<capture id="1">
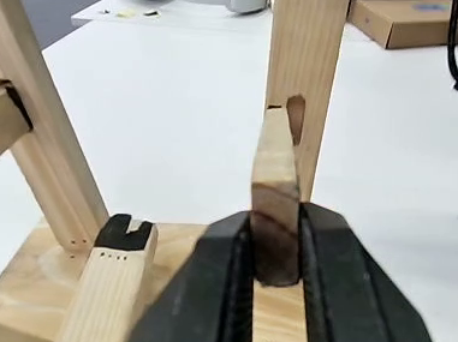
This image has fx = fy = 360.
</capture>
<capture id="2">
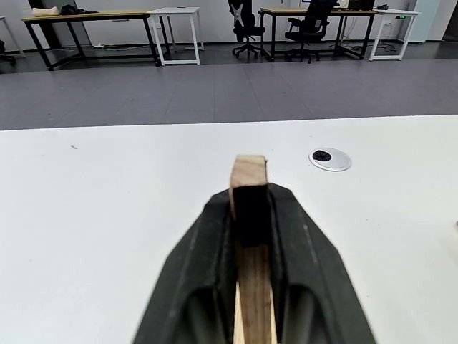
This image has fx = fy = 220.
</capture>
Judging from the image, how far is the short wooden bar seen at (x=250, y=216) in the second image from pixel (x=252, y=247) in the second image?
1.3 centimeters
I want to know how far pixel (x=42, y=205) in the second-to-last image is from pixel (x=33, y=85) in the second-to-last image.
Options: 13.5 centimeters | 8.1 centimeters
8.1 centimeters
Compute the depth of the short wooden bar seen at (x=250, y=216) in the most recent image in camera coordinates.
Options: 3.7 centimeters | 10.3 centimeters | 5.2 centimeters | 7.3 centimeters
7.3 centimeters
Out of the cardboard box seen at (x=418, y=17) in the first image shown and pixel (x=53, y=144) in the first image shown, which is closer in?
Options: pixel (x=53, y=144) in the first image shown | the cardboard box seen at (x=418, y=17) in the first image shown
pixel (x=53, y=144) in the first image shown
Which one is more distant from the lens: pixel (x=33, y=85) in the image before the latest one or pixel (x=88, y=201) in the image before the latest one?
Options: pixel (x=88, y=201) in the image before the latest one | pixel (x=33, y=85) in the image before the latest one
pixel (x=88, y=201) in the image before the latest one
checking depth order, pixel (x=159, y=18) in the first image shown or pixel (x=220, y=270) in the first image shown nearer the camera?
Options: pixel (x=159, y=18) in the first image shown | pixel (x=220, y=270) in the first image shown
pixel (x=220, y=270) in the first image shown
